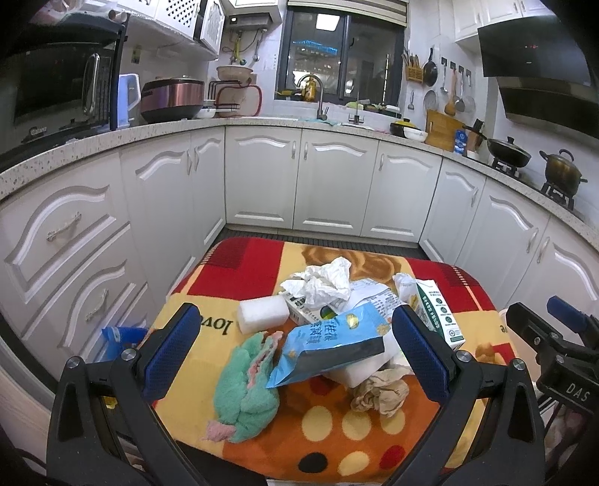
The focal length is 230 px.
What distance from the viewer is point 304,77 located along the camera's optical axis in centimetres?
143.0

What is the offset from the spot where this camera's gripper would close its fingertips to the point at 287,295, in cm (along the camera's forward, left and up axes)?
(16.9, 1.2, -3.3)

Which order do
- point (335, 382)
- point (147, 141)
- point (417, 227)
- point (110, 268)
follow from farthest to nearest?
point (417, 227) > point (147, 141) > point (110, 268) > point (335, 382)

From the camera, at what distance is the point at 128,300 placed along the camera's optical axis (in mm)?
526

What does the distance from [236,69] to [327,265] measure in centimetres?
166.1

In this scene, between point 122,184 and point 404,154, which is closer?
point 122,184

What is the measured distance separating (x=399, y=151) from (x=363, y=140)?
241mm

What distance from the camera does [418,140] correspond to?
1254 millimetres

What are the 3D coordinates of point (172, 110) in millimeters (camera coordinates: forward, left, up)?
(810, 567, 616)

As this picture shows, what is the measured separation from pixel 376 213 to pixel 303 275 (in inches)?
49.11

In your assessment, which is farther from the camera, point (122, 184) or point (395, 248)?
point (395, 248)

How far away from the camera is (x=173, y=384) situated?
19.0cm

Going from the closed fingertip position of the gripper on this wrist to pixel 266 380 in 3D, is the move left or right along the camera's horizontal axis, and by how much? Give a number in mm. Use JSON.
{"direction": "left", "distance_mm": 27}

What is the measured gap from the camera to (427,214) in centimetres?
140.2

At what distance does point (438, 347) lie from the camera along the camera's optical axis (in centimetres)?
6.9

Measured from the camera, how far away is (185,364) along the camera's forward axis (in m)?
0.22

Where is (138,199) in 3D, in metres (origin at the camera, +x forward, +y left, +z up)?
(0.551, 0.461, 0.132)

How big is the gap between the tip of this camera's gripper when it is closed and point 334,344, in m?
0.08

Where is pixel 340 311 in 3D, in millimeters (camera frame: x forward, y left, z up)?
(263, -52, -80)

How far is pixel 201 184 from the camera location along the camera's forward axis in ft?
3.35

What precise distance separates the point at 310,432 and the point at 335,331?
0.11 m

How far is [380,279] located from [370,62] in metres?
2.00

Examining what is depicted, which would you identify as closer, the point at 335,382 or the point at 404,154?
the point at 335,382

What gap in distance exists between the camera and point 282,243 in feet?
1.52

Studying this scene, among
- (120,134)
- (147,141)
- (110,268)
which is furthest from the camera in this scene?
(147,141)

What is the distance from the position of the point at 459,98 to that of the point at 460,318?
1772 mm

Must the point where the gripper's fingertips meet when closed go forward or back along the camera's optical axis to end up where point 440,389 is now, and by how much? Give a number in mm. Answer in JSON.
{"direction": "back", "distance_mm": 74}
